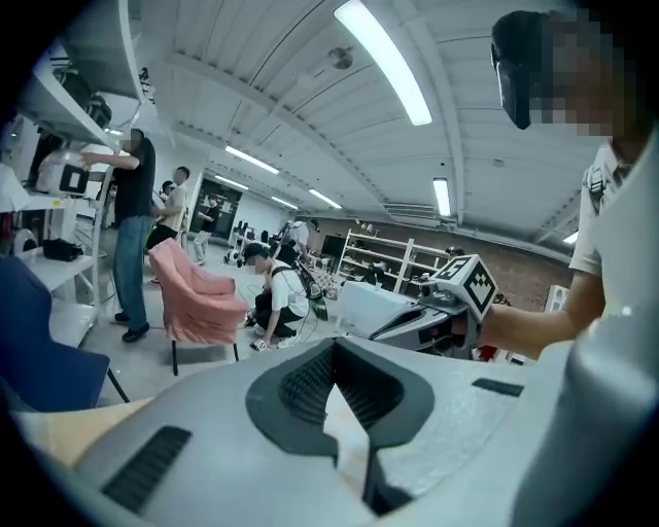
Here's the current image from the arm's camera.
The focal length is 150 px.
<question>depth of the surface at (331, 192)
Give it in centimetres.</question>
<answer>458.4 cm.</answer>
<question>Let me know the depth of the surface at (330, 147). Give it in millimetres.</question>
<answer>2351 mm.</answer>
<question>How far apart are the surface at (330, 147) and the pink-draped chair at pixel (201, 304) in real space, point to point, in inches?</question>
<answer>113.3 in.</answer>
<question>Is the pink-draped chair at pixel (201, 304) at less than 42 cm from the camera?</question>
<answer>No.</answer>
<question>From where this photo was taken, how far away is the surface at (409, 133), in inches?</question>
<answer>62.4 in.</answer>
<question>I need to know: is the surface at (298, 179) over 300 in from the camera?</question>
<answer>No.</answer>
